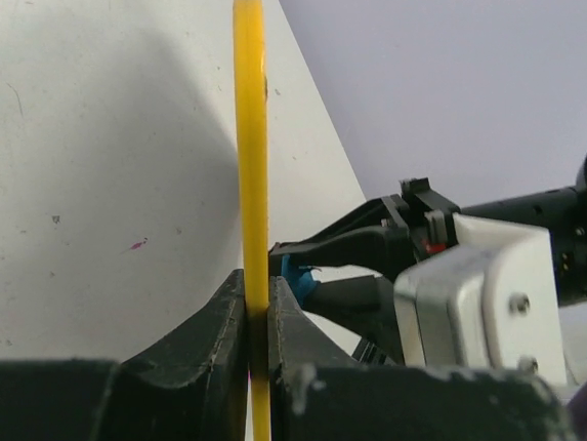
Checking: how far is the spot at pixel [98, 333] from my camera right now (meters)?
about 0.227 m
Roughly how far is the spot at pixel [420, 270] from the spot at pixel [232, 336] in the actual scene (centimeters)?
about 7.1 cm
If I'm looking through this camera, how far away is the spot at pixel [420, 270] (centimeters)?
about 13.9 cm
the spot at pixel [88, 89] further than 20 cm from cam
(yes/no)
yes
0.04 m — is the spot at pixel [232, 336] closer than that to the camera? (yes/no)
no
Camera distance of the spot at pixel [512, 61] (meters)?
about 0.662 m
